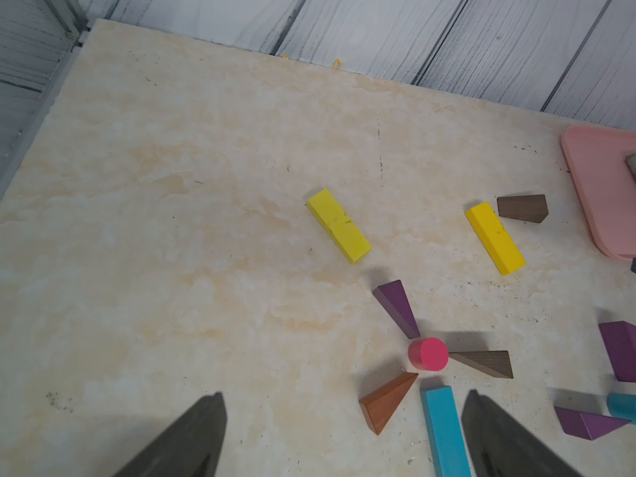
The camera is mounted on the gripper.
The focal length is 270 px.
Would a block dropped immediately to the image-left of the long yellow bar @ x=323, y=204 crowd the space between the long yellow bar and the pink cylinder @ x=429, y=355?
no

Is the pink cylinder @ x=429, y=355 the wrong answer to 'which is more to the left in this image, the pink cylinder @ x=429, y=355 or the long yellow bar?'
yes

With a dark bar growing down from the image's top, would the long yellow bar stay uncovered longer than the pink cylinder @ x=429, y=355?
no

